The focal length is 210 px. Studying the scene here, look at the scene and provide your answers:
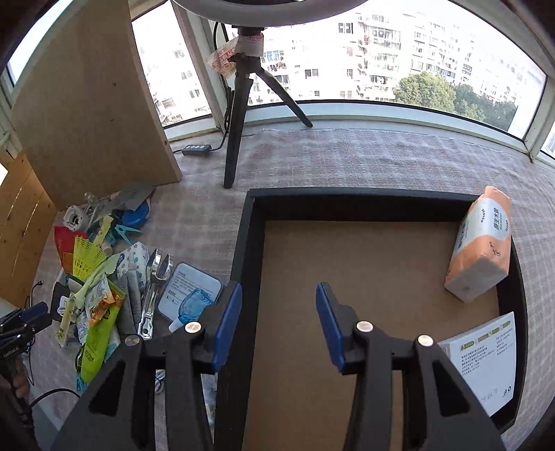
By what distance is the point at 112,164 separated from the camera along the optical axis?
11.97 inches

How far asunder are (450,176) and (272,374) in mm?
386

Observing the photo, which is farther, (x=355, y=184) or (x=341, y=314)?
(x=355, y=184)

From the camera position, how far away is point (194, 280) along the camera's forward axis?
0.701 ft

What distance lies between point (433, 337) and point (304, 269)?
0.17 meters

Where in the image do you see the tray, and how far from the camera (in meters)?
(242,250), 0.200 meters

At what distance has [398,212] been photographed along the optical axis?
0.22m

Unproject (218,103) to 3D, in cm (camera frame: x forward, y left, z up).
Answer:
(32.0, 10.3, 21.3)

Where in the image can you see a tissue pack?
(480, 242)

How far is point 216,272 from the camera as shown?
0.793ft

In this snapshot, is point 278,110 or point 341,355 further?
point 278,110

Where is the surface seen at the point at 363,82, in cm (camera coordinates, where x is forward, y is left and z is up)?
(32.0, -16.5, 27.8)

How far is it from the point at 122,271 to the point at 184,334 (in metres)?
0.24

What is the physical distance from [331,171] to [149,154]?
0.963 ft

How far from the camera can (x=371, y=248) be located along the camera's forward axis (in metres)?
0.23

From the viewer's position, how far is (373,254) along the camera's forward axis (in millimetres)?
222

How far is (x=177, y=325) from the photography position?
0.573 ft

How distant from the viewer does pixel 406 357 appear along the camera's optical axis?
5.9 centimetres
